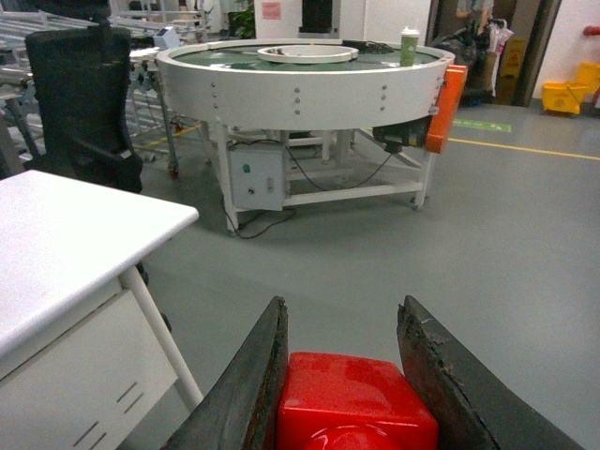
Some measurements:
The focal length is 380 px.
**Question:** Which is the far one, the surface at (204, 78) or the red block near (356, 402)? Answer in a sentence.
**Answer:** Of the two, the surface at (204, 78) and the red block near (356, 402), the farther is the surface at (204, 78).

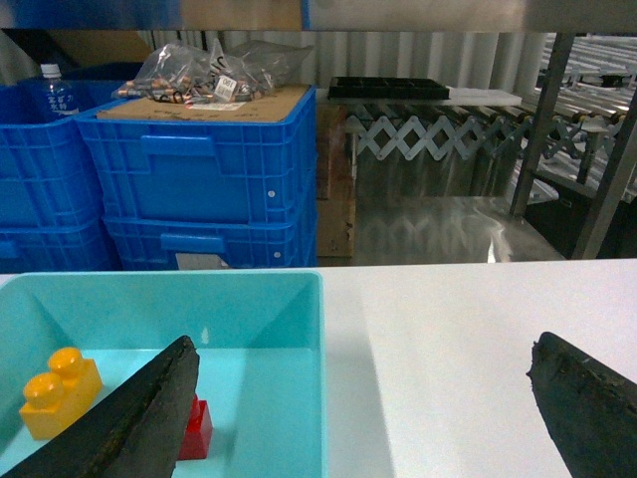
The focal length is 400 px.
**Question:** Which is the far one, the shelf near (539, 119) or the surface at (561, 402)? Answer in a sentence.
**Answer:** Of the two, the shelf near (539, 119) and the surface at (561, 402), the farther is the shelf near (539, 119).

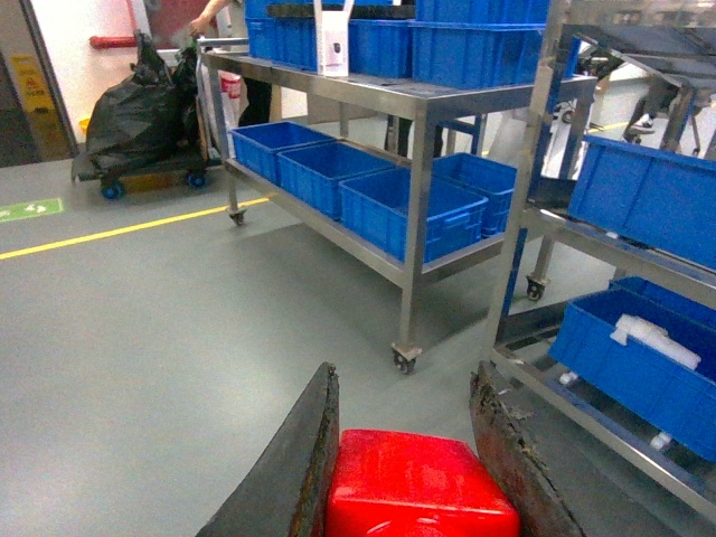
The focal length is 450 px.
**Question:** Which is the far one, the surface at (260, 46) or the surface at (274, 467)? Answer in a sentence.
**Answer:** Of the two, the surface at (260, 46) and the surface at (274, 467), the farther is the surface at (260, 46).

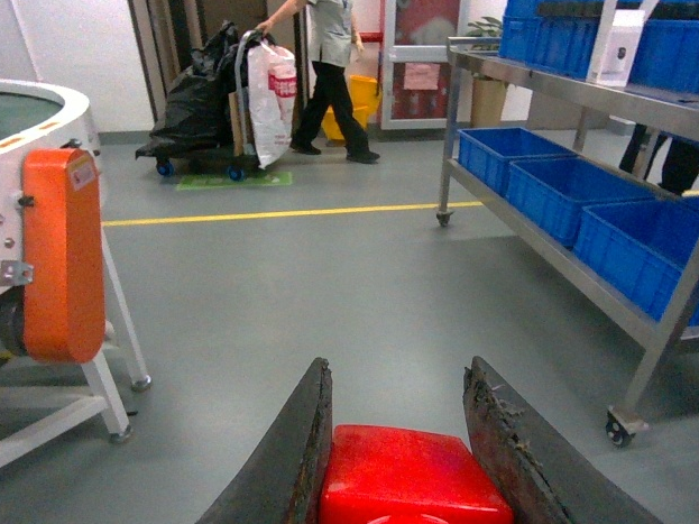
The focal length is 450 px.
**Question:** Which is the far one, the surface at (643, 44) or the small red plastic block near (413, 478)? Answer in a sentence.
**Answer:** Of the two, the surface at (643, 44) and the small red plastic block near (413, 478), the farther is the surface at (643, 44).

